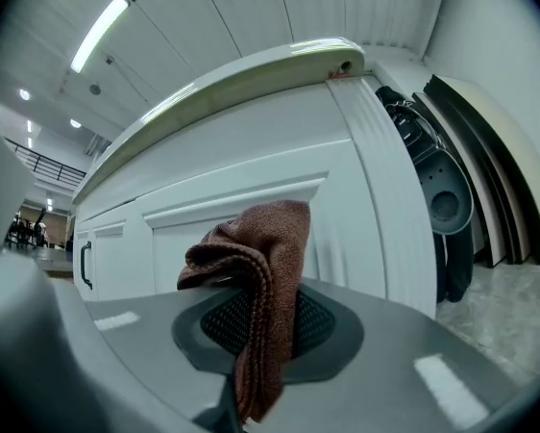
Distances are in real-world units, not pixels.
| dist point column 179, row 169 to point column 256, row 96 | 14 centimetres |
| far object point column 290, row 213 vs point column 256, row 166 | point column 256, row 166 |
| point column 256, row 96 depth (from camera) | 15 centimetres |
